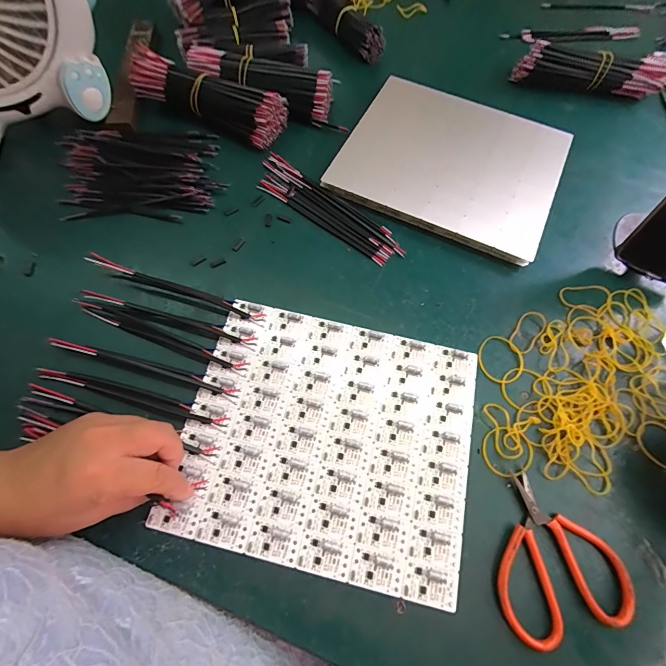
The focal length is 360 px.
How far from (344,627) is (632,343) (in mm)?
350

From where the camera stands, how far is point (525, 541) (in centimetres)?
27.0

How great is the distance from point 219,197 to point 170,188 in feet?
0.170

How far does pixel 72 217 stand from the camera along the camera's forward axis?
1.262 ft

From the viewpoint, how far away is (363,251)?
1.226 ft

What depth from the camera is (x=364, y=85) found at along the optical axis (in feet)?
1.594

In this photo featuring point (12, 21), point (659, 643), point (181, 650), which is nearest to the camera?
point (181, 650)

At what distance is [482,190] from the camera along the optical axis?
1.266 feet

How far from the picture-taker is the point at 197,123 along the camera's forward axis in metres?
0.429

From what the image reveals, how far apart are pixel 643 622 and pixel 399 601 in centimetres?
17.5

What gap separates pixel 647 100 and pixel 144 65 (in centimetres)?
62.5

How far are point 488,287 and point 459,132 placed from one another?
20.5 cm

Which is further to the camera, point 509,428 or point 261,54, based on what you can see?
point 261,54

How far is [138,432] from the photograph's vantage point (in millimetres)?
246

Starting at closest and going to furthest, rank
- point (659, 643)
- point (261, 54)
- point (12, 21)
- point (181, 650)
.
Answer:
point (181, 650), point (659, 643), point (12, 21), point (261, 54)

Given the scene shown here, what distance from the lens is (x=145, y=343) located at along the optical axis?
327mm

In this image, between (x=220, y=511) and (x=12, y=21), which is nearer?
(x=220, y=511)

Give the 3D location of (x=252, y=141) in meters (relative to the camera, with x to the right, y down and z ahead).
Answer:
(-0.092, -0.219, 0.408)

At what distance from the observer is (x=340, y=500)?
0.930ft

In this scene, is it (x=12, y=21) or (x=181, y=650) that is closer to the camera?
(x=181, y=650)

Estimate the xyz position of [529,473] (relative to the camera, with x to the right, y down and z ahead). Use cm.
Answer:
(16.2, 11.5, 29.3)

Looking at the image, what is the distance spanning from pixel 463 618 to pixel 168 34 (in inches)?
27.88

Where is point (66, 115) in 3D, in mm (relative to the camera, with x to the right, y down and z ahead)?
(-319, -261, 427)
